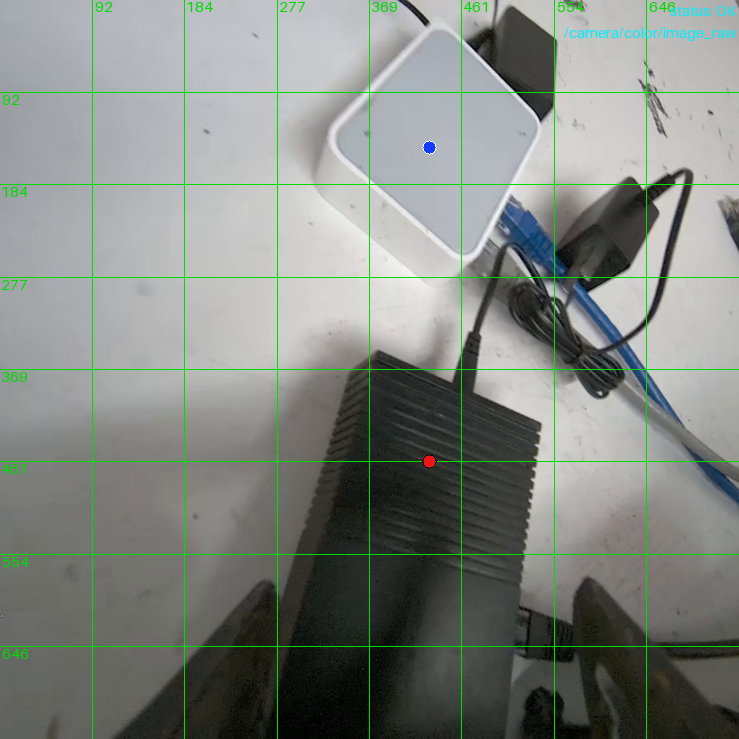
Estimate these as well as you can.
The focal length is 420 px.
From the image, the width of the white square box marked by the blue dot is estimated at 2.7 inches.
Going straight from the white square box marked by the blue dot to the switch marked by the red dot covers 4.5 inches.
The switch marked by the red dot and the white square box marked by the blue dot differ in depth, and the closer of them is the switch.
